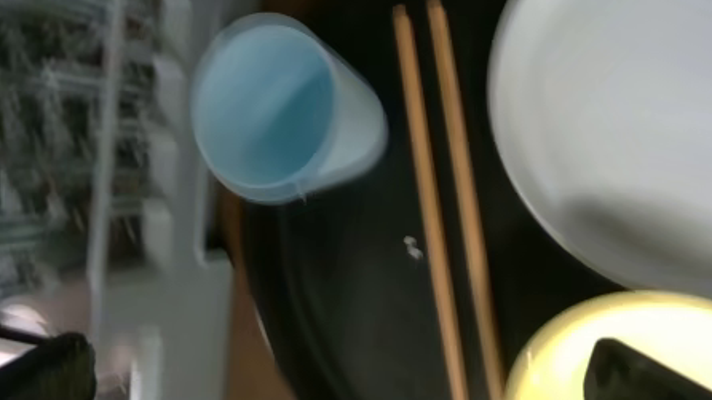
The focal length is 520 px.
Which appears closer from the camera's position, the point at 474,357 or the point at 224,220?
the point at 474,357

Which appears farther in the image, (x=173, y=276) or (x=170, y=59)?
(x=173, y=276)

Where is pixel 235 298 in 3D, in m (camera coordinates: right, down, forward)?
(-0.079, 0.065, 0.341)

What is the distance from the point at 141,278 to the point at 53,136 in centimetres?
18.8

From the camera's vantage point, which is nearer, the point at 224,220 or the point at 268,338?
the point at 268,338

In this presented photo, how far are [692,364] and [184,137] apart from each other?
272mm

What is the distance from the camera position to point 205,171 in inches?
11.96

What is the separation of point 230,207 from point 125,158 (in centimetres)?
8.9

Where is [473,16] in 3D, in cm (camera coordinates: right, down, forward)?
(6.2, -9.7, 27.0)

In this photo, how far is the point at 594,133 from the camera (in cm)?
25.0

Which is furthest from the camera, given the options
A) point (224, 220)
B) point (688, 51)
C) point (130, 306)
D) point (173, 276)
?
point (224, 220)

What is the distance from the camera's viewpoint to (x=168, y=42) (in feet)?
0.892

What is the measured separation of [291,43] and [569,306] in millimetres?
185

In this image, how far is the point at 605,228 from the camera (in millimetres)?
250

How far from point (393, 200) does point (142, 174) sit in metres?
0.137

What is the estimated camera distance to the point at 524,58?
0.254 m

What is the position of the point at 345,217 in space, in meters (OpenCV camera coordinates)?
(-0.006, 0.010, 0.304)

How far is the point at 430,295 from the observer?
28.6 centimetres

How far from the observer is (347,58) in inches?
11.77

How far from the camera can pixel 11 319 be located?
0.859 feet

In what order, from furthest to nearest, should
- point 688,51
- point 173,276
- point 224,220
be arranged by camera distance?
point 224,220 > point 173,276 > point 688,51

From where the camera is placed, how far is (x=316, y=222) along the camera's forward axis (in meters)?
0.312
